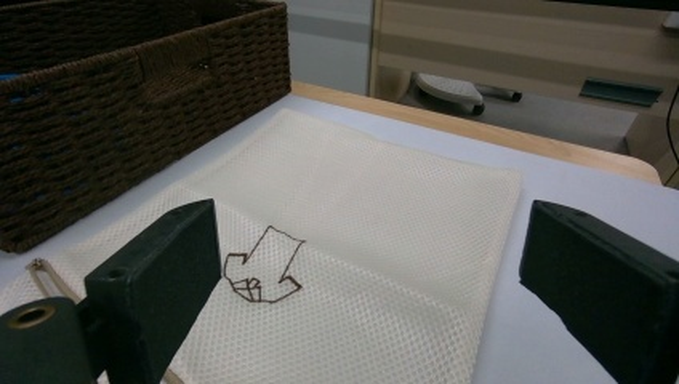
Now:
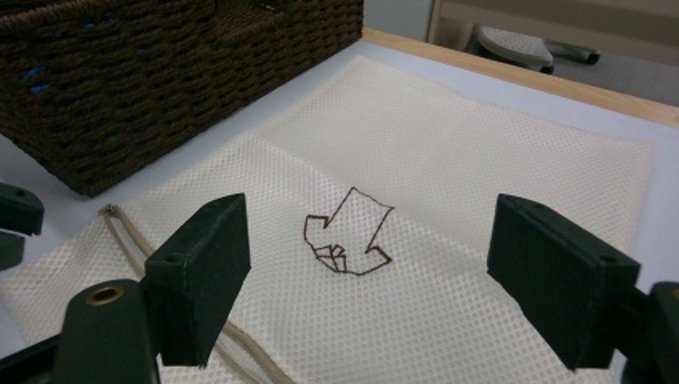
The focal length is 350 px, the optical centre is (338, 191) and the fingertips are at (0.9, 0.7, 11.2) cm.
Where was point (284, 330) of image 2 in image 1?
[199, 357]
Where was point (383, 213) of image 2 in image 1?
[295, 246]
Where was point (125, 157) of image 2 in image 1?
[56, 213]
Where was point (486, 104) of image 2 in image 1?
[394, 146]
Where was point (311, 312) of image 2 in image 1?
[225, 339]
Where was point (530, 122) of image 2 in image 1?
[430, 159]
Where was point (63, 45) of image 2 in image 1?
out of view
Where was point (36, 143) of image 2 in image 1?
out of view
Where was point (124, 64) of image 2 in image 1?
[53, 130]
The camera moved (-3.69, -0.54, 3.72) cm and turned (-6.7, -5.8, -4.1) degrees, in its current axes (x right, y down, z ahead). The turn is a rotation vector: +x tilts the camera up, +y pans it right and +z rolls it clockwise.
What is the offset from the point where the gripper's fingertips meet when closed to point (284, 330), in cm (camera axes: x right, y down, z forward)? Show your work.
Same point in image 1: (199, 357)
Lens distortion: small
With the camera's turn undone = (199, 357) rotated by (6.7, 5.8, 4.1) degrees = (235, 296)
Shift in x = 235 - 284 = -49 px
Pixels from centre = 235 - 338 = -103 px
Depth = (focal length * move right - pixels from centre * move ahead) / shift = (350 * (-3.69) - (-103) * 3.72) / (-49) = (-1291.5 - (-383.16)) / (-49) = -908.34 / (-49) = 18.5 cm
Right of the camera = (x - centre x) * depth / focal length = (284 - 338) * 18.5 / 350 = -2.9 cm
Down from the camera = (y - centre y) * depth / focal length = (330 - 191) * 18.5 / 350 = 7.3 cm
From the fingertips = (right, down, depth) - fingertips = (-2.9, 7.3, 18.5) - (0.9, 0.7, 11.2) = (-3.8, 6.6, 7.3) cm
Between the fingers? no
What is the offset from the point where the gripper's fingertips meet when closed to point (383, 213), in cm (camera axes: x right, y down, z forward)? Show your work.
Same point in image 1: (295, 246)
Lens distortion: small
With the camera's turn undone = (295, 246) rotated by (6.7, 5.8, 4.1) degrees = (329, 202)
Shift in x = 329 - 383 = -54 px
Pixels from centre = 329 - 338 = -9 px
Depth = (focal length * move right - pixels from centre * move ahead) / shift = (350 * (-3.69) - (-9) * 3.72) / (-54) = (-1291.5 - (-33.48)) / (-54) = -1258.02 / (-54) = 23.3 cm
Right of the camera = (x - centre x) * depth / focal length = (383 - 338) * 23.3 / 350 = 3.0 cm
Down from the camera = (y - centre y) * depth / focal length = (213 - 191) * 23.3 / 350 = 1.5 cm
From the fingertips = (right, down, depth) - fingertips = (3.0, 1.5, 23.3) - (0.9, 0.7, 11.2) = (2.1, 0.8, 12.1) cm
Between the fingers? no
